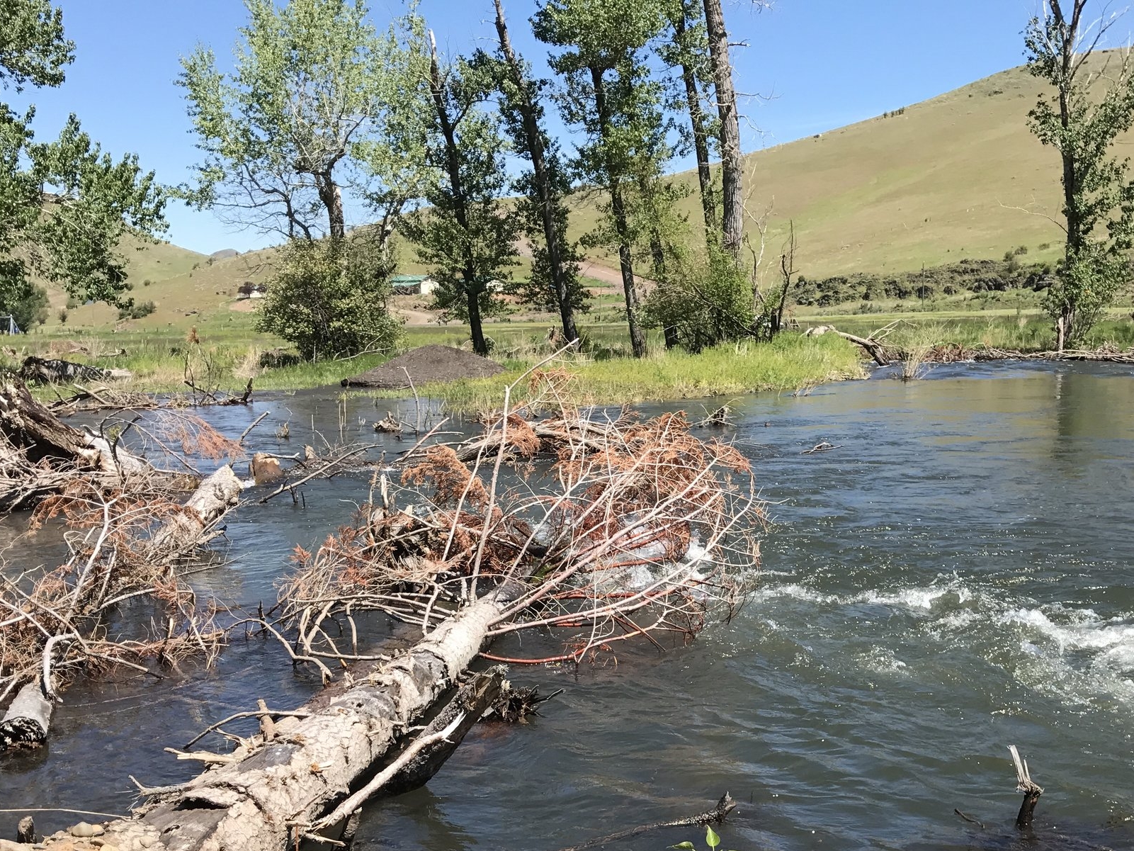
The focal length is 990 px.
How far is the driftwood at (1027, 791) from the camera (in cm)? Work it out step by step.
Opposite edges: (1014, 745), (1023, 828)
Physical span: about 34.8 cm
Span in the image = sqrt((1023 - 1014)^2 + (828 - 745)^2) = 83 px
Depth = focal length * physical span / span in the image = 990 * 34.8 / 83 = 415.1 cm
